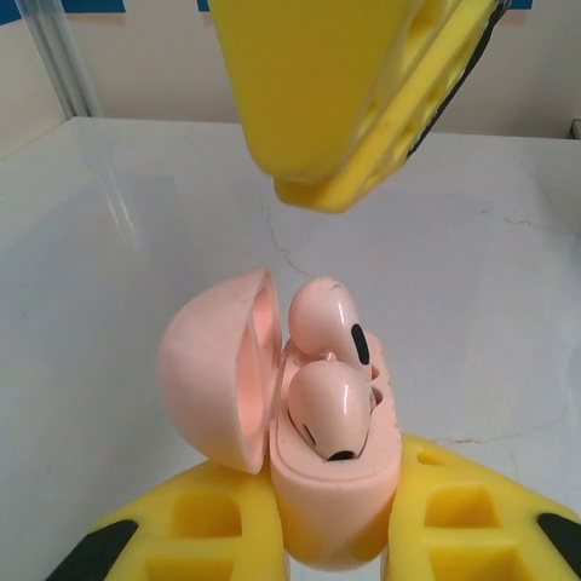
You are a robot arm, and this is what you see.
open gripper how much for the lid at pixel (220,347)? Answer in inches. 0.8 in
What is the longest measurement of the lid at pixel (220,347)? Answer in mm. 29 mm
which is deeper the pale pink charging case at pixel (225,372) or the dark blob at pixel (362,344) the dark blob
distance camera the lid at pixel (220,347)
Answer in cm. 6.9 cm
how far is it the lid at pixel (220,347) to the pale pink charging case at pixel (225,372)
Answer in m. 0.005 m
